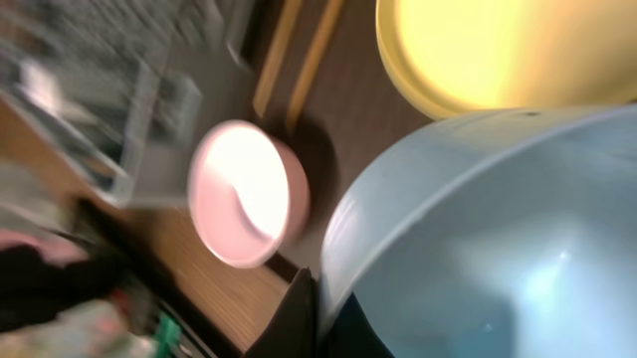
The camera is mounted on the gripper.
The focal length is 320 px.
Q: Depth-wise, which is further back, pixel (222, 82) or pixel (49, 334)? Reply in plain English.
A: It would be pixel (49, 334).
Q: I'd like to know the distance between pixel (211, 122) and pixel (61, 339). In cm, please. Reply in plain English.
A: It comes to 31.3 centimeters.
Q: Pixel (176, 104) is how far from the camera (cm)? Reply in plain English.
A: Estimated at 29.2 centimeters.
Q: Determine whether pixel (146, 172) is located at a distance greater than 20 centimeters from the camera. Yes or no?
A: Yes
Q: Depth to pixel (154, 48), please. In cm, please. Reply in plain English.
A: The depth is 25.8 centimeters.
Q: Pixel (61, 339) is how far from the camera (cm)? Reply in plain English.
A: Somewhere near 37.1 centimeters.
